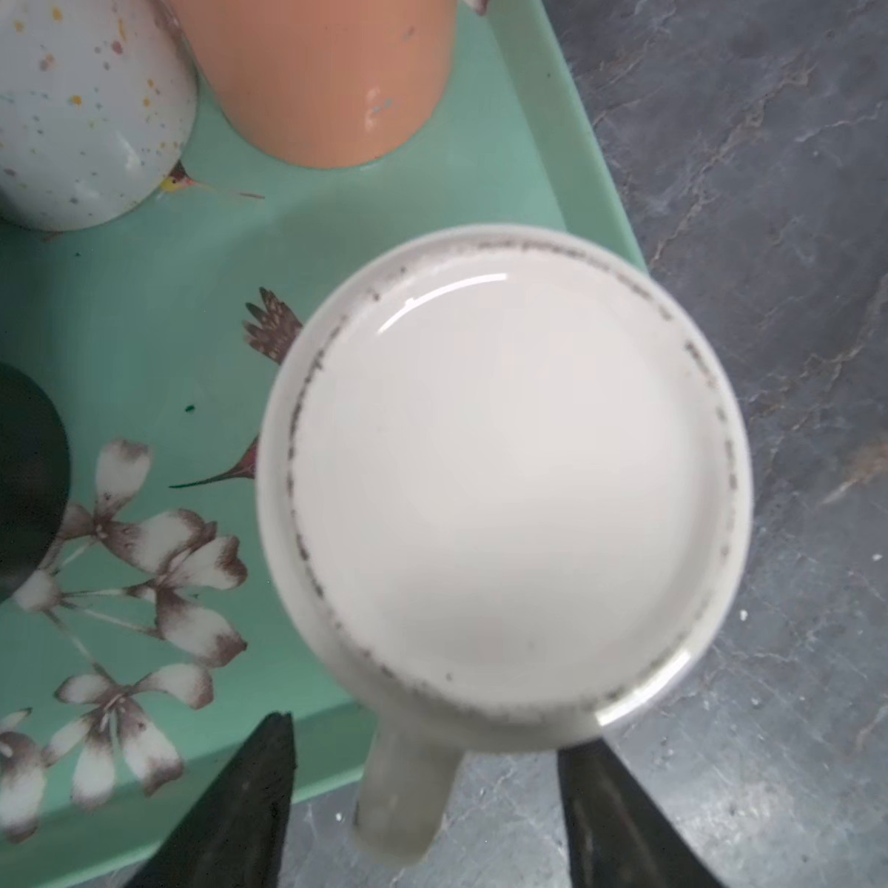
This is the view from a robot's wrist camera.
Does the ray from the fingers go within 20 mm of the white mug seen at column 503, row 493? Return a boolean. false
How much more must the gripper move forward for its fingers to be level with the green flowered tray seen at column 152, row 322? about 10.4 cm
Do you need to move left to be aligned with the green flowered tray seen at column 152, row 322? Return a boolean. true
